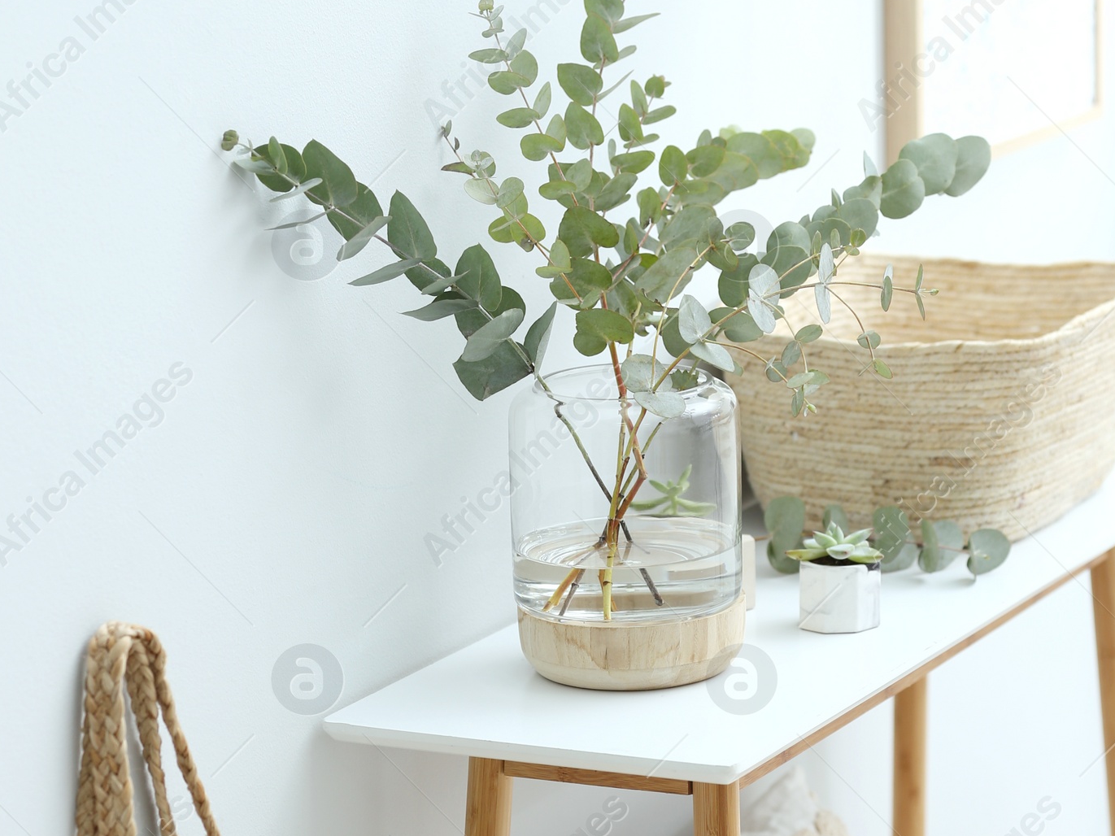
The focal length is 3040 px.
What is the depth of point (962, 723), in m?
3.352
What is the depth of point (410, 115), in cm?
229.0
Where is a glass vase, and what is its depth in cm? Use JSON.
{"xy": [622, 502], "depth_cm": 225.0}
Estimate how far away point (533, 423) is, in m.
2.324
